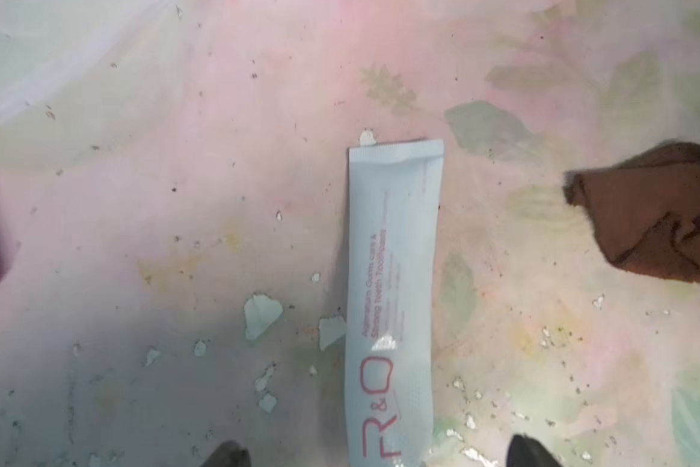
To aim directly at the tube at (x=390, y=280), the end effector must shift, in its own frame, down.
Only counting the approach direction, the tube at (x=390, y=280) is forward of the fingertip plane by 9.9 cm.
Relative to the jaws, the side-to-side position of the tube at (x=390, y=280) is 0.6 cm to the right.
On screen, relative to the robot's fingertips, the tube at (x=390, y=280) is higher.
